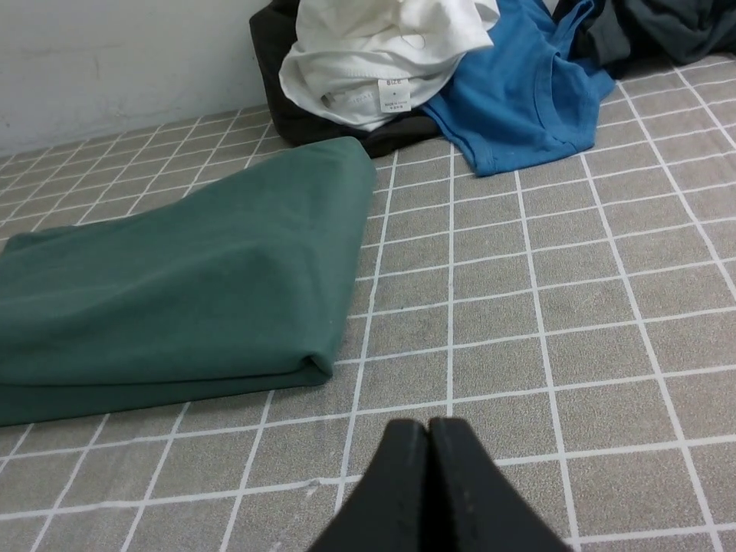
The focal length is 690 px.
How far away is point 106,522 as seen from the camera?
34.5 cm

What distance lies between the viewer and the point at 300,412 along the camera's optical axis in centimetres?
36.5

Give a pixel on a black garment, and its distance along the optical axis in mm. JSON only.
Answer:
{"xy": [299, 123], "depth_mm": 651}

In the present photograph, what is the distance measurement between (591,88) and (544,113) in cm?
4.1

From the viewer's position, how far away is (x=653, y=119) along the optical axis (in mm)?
512

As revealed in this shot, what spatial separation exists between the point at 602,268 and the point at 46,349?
12.49 inches

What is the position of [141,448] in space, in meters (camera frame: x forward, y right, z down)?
(0.381, -0.122, 0.093)

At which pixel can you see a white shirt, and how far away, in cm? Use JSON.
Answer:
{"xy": [390, 44], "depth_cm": 58.6}

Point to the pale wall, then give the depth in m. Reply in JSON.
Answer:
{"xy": [54, 68], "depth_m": 0.812}

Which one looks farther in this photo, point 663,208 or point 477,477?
point 663,208

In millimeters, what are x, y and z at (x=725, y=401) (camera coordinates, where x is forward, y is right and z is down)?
(296, 156, 55)

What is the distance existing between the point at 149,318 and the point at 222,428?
76mm

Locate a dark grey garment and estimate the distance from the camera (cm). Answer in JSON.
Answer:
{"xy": [712, 26], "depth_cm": 56.0}

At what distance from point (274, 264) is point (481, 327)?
0.12 m

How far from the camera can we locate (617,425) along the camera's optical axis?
30.3cm

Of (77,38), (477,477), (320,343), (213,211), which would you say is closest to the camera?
(477,477)

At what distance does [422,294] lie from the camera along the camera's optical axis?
420 millimetres

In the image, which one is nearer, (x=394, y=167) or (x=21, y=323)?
(x=21, y=323)

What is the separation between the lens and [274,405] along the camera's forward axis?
1.233 feet

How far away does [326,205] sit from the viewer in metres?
0.47

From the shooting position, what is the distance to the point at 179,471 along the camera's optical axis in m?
0.36

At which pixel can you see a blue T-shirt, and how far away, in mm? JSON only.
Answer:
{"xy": [520, 100], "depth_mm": 567}
